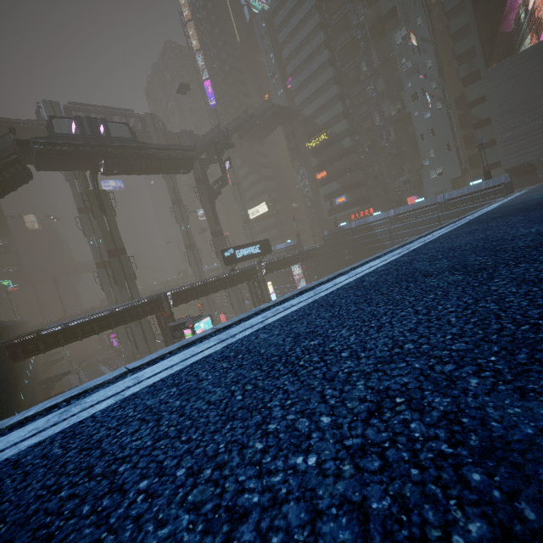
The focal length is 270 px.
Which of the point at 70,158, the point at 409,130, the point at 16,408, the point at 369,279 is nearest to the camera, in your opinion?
the point at 369,279

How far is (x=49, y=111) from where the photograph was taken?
42031mm

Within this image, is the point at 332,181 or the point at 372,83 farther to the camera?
the point at 332,181

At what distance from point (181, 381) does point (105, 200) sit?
4094cm

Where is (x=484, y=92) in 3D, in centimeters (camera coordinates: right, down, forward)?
(2883, -2425, 3669)

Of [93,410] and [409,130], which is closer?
[93,410]

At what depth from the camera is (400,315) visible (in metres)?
2.54

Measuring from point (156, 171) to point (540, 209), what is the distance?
39412 mm

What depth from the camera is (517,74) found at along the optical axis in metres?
32.1

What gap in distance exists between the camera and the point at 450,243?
5922 millimetres

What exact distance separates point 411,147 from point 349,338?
55.5 meters

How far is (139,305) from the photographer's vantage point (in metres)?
27.4

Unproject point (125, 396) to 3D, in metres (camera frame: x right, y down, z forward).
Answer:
(-1.32, 1.13, 2.46)

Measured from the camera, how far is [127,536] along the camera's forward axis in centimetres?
104

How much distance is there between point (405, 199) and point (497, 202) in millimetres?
29607

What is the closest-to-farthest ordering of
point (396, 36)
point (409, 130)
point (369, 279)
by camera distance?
point (369, 279), point (396, 36), point (409, 130)

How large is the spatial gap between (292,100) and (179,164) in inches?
1298

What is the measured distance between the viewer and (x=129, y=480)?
1.34 meters

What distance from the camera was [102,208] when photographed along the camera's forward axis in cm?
3484

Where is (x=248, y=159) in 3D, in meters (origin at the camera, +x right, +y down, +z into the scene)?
(-6.15, -29.41, 71.56)

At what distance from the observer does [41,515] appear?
1277 millimetres

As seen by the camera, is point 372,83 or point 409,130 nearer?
point 372,83

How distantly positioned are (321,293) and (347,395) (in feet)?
10.3
